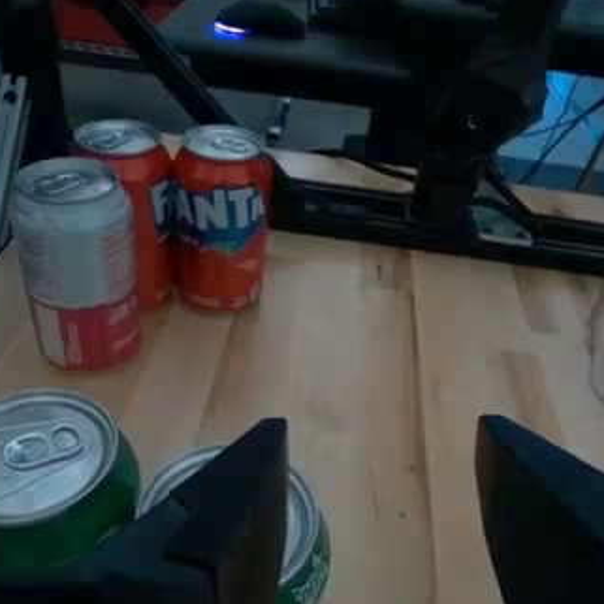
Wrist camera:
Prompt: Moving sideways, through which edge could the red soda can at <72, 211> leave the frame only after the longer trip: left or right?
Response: Right.

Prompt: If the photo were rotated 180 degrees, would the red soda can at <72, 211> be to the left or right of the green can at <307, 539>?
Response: Right.

